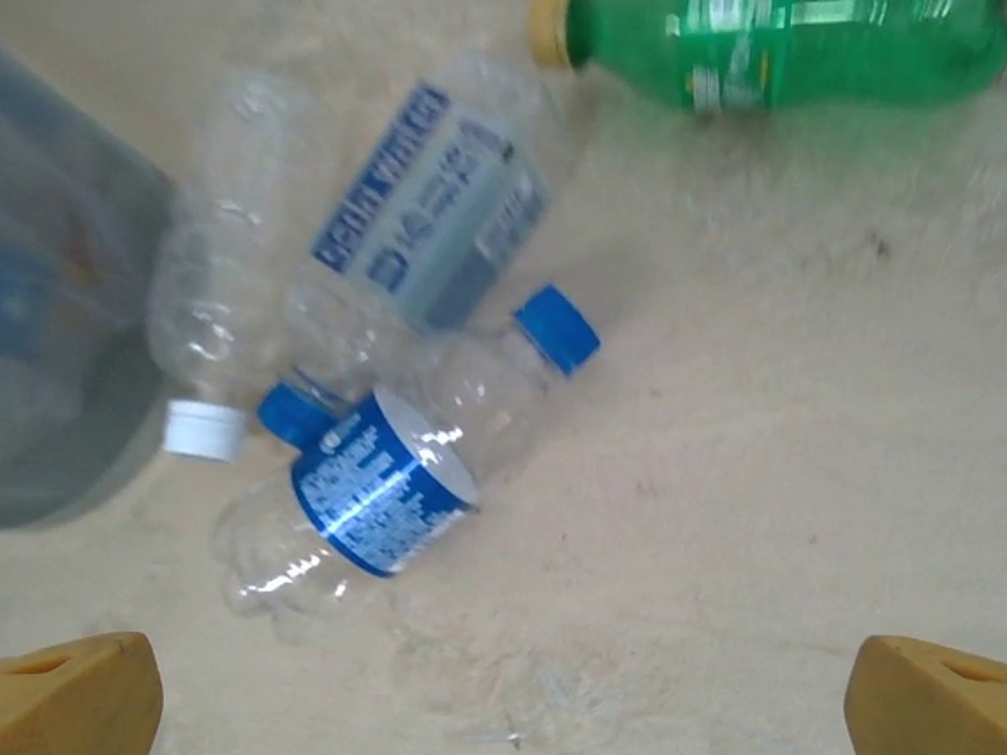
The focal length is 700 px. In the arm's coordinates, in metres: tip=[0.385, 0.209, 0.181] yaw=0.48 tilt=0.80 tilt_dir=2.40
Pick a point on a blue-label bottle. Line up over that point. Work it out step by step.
Blue-label bottle: pixel (379, 483)
Where the gripper would land: (662, 631)
Error right in the image ≈ -0.079 m
Error up in the image ≈ 0.047 m
Image right, in the arm's axes = (cos(yaw), sin(yaw)) = (cos(0.48), sin(0.48)) = (0.887, 0.462)
Image up, in the arm's axes = (-sin(yaw), cos(yaw)) = (-0.462, 0.887)
Move = error right * image right + error up * image up = -0.079 * (0.887, 0.462) + 0.047 * (-0.462, 0.887) = (-0.092, 0.005) m
Goal = tip + move = (0.385, 0.209) + (-0.092, 0.005) = (0.293, 0.214) m
Length of the move = sqrt((-0.092)^2 + 0.005^2) = 0.092 m
Lined up already (within 0.02 m)? 0.092 >= 0.02, so no
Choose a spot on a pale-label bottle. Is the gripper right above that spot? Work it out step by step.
Pale-label bottle: pixel (449, 212)
Where the gripper would land: (662, 631)
Error right in the image ≈ -0.058 m
Error up in the image ≈ 0.143 m
Image right, in the arm's axes = (cos(yaw), sin(yaw)) = (cos(0.48), sin(0.48)) = (0.887, 0.462)
Image up, in the arm's axes = (-sin(yaw), cos(yaw)) = (-0.462, 0.887)
Move = error right * image right + error up * image up = -0.058 * (0.887, 0.462) + 0.143 * (-0.462, 0.887) = (-0.118, 0.100) m
Goal = tip + move = (0.385, 0.209) + (-0.118, 0.100) = (0.267, 0.309) m
Length of the move = sqrt((-0.118)^2 + 0.100^2) = 0.155 m
Lined up (within 0.02 m)? 0.155 >= 0.02, so no
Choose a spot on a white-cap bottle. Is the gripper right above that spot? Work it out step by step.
White-cap bottle: pixel (203, 335)
Where the gripper would land: (662, 631)
Error right in the image ≈ -0.167 m
Error up in the image ≈ 0.114 m
Image right, in the arm's axes = (cos(yaw), sin(yaw)) = (cos(0.48), sin(0.48)) = (0.887, 0.462)
Image up, in the arm's axes = (-sin(yaw), cos(yaw)) = (-0.462, 0.887)
Move = error right * image right + error up * image up = -0.167 * (0.887, 0.462) + 0.114 * (-0.462, 0.887) = (-0.201, 0.024) m
Goal = tip + move = (0.385, 0.209) + (-0.201, 0.024) = (0.184, 0.233) m
Length of the move = sqrt((-0.201)^2 + 0.024^2) = 0.202 m
Lined up (within 0.02 m)? 0.202 >= 0.02, so no
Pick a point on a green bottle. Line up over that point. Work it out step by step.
Green bottle: pixel (786, 36)
Where the gripper would land: (662, 631)
Error right in the image ≈ 0.058 m
Error up in the image ≈ 0.184 m
Image right, in the arm's axes = (cos(yaw), sin(yaw)) = (cos(0.48), sin(0.48)) = (0.887, 0.462)
Image up, in the arm's axes = (-sin(yaw), cos(yaw)) = (-0.462, 0.887)
Move = error right * image right + error up * image up = 0.058 * (0.887, 0.462) + 0.184 * (-0.462, 0.887) = (-0.034, 0.190) m
Goal = tip + move = (0.385, 0.209) + (-0.034, 0.190) = (0.351, 0.399) m
Length of the move = sqrt((-0.034)^2 + 0.190^2) = 0.193 m
Lined up already (within 0.02 m)? 0.193 >= 0.02, so no
